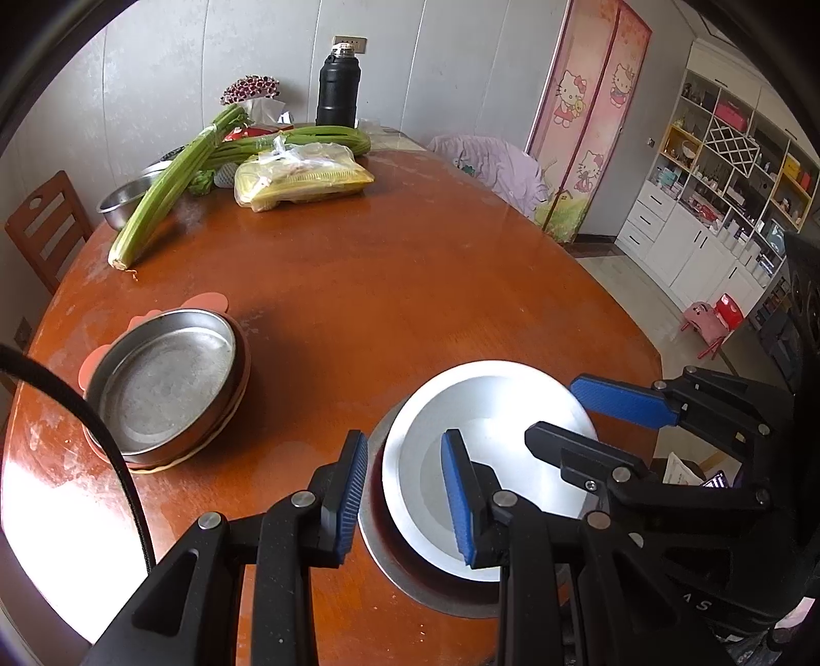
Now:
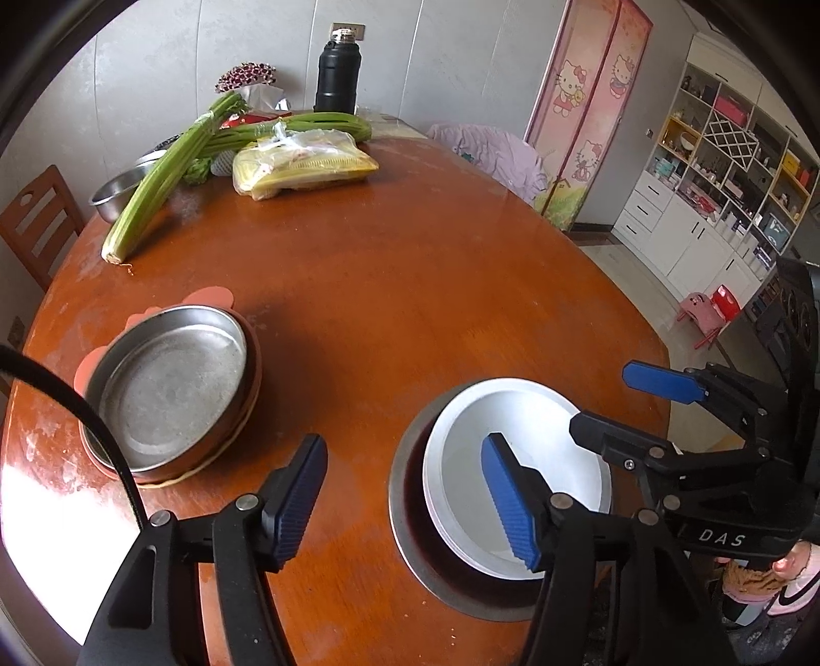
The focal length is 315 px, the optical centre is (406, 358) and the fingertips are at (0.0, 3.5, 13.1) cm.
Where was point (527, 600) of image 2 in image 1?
[489, 598]
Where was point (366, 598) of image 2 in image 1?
[336, 587]
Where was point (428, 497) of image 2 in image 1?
[387, 492]
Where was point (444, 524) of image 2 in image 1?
[400, 520]
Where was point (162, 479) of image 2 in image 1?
[153, 465]
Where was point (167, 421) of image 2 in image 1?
[161, 413]
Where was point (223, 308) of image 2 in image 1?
[218, 312]
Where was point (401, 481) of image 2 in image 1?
[368, 477]
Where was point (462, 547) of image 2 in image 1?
[418, 544]
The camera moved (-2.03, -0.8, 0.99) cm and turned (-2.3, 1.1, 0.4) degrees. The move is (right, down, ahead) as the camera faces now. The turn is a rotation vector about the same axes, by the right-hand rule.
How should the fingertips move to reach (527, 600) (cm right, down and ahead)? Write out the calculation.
Same point in image 1: (489, 598)
Lens distortion: too large to triangulate
Depth ≈ 11.5 cm
Right of the camera ≈ 6.1 cm
Down from the camera ≈ 12.2 cm
Offset = (right, down, depth) - fingertips = (6.1, 12.2, 11.5) - (0.0, 3.5, 13.1) = (6.1, 8.7, -1.6) cm
Between the fingers? no
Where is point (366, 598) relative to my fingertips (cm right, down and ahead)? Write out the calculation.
Same point in image 1: (336, 587)
Lens distortion: too large to triangulate
Depth ≈ 14.2 cm
Right of the camera ≈ -2.4 cm
Down from the camera ≈ 13.9 cm
Offset = (right, down, depth) - fingertips = (-2.4, 13.9, 14.2) - (0.0, 3.5, 13.1) = (-2.4, 10.4, 1.1) cm
Between the fingers? no
